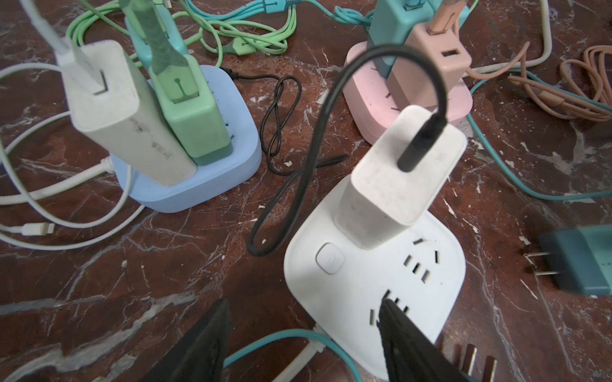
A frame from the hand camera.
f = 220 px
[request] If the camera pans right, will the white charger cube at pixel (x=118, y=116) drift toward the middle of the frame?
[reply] No.
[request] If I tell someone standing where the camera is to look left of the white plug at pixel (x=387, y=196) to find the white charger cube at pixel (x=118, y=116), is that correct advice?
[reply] Yes.
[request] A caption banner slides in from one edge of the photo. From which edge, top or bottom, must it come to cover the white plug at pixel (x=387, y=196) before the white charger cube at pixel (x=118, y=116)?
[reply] Bottom.
